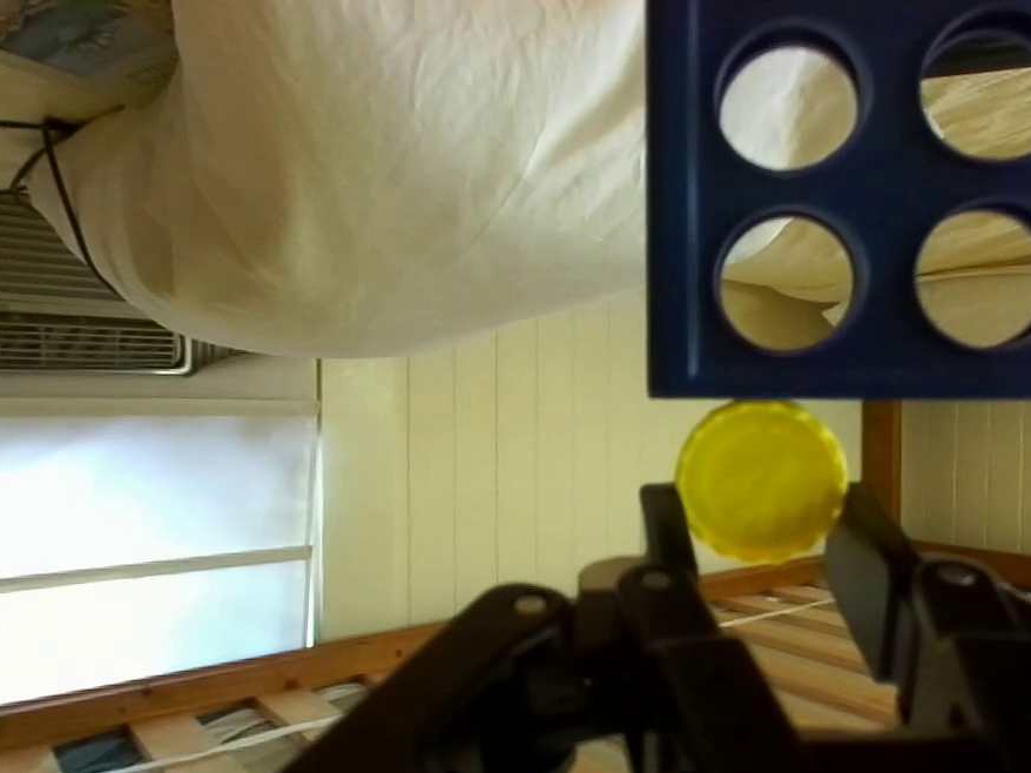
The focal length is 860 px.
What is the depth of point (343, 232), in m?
0.42
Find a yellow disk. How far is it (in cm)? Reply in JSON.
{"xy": [761, 468], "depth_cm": 16.0}
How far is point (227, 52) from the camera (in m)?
0.36
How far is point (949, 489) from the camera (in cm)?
197.0
